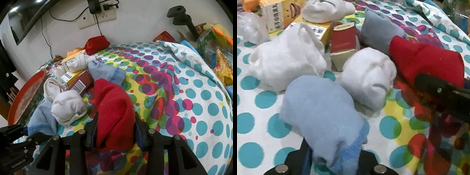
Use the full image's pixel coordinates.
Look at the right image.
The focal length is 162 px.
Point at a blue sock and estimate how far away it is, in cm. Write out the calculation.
Location: (322, 113)
Edges: (309, 145), (354, 108)
Apparent span = sqrt((354 - 309)^2 + (145 - 108)^2) = 58 px
True span ≈ 4.0 cm
Depth = focal length * true span / apparent span = 162 * 4.0 / 58 = 11.2 cm
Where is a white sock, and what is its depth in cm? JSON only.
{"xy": [367, 76], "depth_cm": 13.2}
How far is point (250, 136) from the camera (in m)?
0.133
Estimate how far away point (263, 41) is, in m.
0.203
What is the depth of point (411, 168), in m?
0.107
